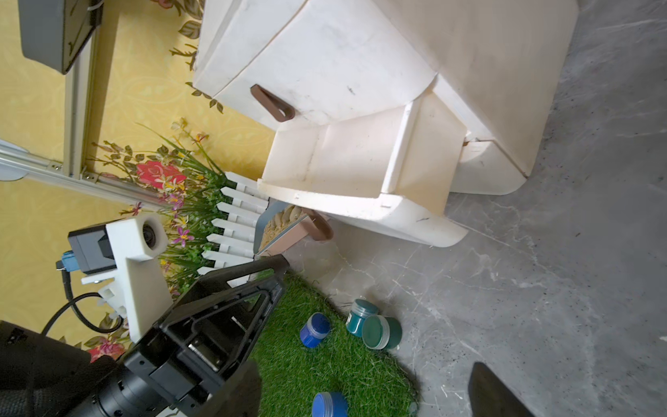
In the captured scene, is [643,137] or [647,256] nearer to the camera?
[647,256]

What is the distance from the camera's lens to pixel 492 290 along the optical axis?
0.235 metres

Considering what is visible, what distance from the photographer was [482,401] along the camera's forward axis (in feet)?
0.254

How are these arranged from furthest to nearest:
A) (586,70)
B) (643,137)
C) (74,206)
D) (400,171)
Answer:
(74,206), (586,70), (643,137), (400,171)

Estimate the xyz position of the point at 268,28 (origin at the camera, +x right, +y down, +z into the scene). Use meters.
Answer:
(-0.036, -0.095, 0.163)

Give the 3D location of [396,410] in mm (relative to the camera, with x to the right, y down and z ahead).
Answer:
(65, 193, 264)

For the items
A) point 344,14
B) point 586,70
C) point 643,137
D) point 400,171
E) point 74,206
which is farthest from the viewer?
point 74,206

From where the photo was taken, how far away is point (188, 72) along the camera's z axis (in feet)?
1.862

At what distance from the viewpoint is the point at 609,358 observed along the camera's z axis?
164 mm

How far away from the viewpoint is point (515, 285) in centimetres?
22.2

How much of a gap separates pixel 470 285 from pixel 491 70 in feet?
0.580

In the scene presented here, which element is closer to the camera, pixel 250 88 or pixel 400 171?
pixel 400 171

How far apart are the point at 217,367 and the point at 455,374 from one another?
204 millimetres

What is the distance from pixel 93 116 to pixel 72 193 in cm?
26.1

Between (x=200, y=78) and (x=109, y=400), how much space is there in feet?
0.830

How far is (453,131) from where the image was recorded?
0.189 m

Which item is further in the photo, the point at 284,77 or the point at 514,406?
the point at 284,77

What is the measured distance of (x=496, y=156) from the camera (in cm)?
21.7

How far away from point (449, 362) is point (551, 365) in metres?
0.084

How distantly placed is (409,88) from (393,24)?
34 millimetres

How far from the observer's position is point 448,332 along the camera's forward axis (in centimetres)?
25.4

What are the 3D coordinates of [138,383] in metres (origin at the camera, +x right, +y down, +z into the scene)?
(-0.136, 0.115, 0.200)

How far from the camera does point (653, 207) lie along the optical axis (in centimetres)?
17.1
